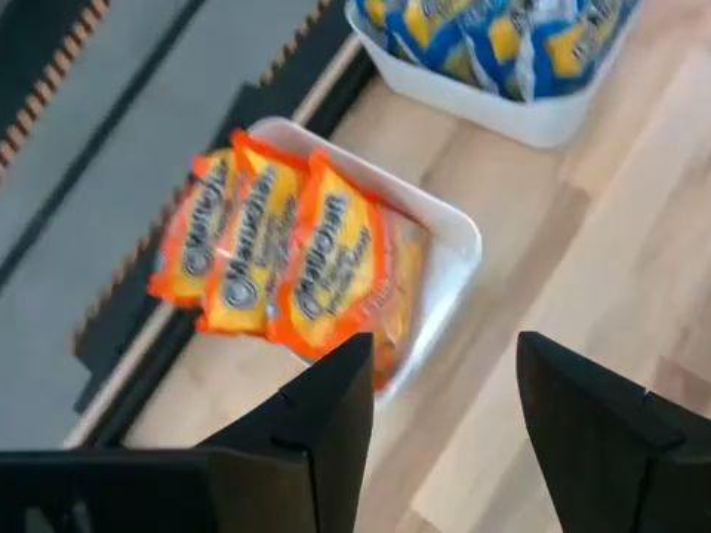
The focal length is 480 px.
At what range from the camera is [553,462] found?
3.28 inches

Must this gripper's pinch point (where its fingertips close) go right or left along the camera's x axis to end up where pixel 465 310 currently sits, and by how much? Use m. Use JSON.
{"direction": "right", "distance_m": 0.065}

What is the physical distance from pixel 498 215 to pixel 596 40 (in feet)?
0.466

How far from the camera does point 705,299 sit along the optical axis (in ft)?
1.029

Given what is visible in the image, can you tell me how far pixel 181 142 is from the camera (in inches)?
65.70

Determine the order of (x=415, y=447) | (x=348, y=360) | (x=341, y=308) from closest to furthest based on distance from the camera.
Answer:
1. (x=348, y=360)
2. (x=341, y=308)
3. (x=415, y=447)

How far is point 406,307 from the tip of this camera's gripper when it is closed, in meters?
0.228

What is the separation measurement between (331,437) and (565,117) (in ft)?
1.094

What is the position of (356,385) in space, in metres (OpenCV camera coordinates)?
(0.000, 0.021, 0.083)

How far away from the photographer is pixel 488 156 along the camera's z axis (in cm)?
39.6

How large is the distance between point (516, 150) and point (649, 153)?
102 millimetres

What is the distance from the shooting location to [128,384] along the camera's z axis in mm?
425

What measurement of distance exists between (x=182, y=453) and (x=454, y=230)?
0.319 meters

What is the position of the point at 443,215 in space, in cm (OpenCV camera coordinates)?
(6.1, -3.5, 32.6)

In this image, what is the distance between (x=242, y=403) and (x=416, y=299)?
0.171m

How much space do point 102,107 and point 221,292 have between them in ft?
5.956

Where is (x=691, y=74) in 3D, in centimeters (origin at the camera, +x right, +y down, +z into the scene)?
(27.1, -15.5, 36.2)

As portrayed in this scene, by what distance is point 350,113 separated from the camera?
17.66 inches

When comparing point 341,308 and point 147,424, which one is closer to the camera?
point 341,308

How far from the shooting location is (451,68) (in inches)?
14.04

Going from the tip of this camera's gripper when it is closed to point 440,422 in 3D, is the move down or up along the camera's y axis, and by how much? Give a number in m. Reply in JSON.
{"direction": "down", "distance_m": 0.095}

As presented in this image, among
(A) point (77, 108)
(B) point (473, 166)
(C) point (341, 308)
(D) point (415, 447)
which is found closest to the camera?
(C) point (341, 308)

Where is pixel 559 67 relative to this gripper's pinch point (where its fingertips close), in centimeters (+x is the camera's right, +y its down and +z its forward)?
(10.6, -14.4, 17.9)

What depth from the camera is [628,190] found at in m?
0.352

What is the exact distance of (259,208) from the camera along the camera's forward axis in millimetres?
330

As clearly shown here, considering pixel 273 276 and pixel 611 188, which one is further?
pixel 611 188
